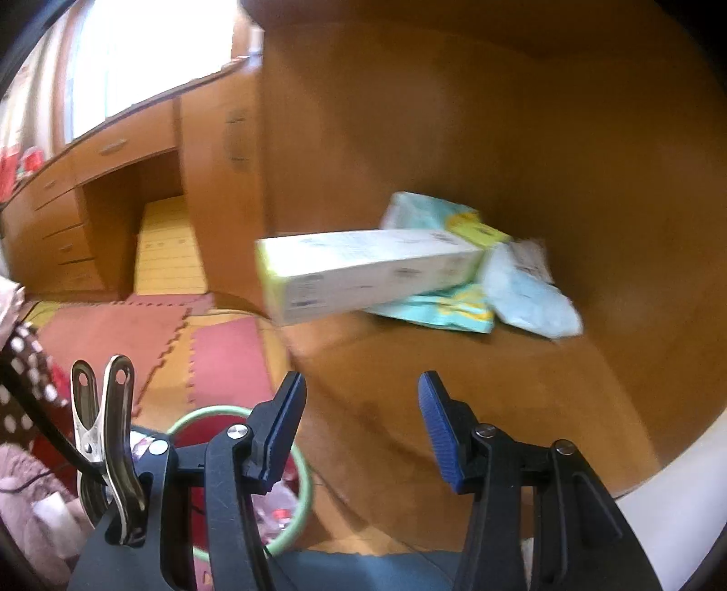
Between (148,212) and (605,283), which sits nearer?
(605,283)

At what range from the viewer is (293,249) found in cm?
17.4

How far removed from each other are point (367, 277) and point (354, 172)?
0.787 ft

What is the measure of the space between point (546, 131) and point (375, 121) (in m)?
0.241

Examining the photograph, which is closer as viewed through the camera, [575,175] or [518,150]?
[575,175]

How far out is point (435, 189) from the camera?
1.214ft

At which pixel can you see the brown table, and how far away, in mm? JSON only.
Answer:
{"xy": [500, 387], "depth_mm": 190}

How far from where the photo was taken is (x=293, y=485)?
1.361ft

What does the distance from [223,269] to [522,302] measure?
85.3 cm

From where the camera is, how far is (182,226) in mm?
1030

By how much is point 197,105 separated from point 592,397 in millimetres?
945

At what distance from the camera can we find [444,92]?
0.282m

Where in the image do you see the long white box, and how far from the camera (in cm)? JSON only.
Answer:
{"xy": [364, 273], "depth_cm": 18.0}

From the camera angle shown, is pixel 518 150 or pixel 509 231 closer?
pixel 518 150

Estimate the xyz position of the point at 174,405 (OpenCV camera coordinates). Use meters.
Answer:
(-0.546, 0.287, 0.628)

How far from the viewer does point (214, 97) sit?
18.84 inches

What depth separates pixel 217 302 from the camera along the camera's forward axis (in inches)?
37.92

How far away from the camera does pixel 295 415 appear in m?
0.096

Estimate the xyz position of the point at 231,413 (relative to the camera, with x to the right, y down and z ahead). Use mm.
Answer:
(-208, 169, 379)
